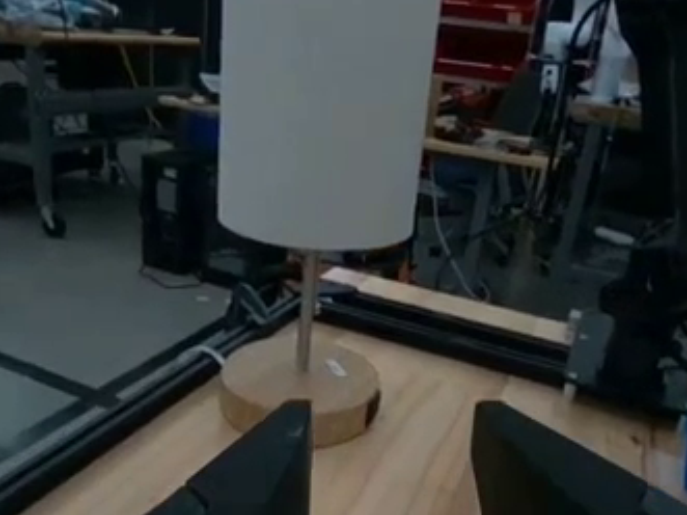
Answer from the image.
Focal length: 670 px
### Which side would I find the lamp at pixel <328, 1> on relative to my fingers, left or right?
left

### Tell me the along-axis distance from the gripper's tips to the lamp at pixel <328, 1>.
around 370 millimeters

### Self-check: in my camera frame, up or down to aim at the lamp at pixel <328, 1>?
up

